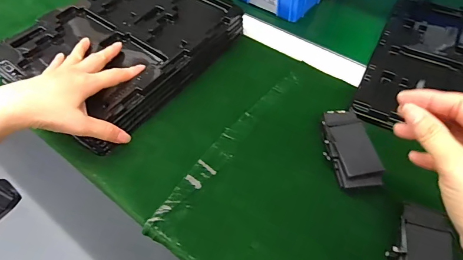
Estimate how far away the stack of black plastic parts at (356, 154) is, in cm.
37.8
